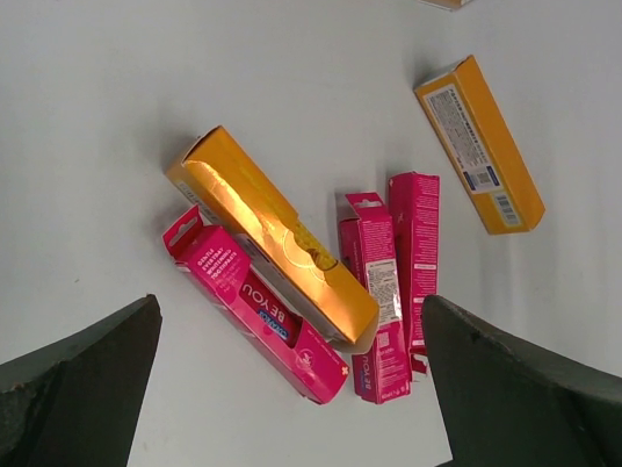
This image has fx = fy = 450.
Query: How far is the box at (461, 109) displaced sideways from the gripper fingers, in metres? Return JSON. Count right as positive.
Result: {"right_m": 0.163}
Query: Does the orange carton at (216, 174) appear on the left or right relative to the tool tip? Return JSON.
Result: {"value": "left"}
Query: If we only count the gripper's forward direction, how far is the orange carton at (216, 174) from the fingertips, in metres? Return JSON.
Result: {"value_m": 0.144}
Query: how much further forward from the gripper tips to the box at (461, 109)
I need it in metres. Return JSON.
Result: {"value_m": 0.300}
